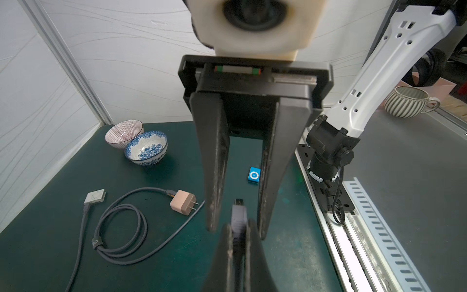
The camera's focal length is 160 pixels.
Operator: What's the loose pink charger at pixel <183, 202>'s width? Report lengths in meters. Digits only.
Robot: 0.053
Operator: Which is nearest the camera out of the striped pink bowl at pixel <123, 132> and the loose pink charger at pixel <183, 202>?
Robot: loose pink charger
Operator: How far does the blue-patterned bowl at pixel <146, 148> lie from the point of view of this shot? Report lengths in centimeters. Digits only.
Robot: 52.0
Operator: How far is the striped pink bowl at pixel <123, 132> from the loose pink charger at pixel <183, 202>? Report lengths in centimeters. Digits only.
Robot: 35.3
